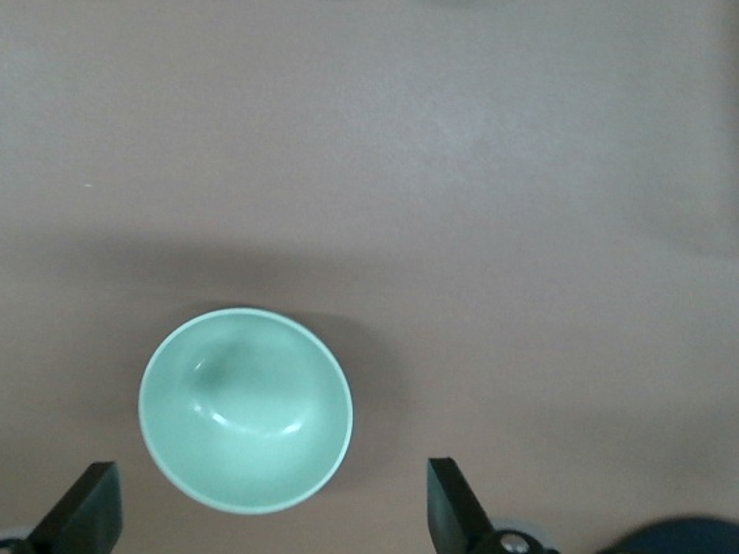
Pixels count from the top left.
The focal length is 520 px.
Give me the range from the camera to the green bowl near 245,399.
About 376 mm from the camera.

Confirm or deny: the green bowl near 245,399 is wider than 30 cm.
no

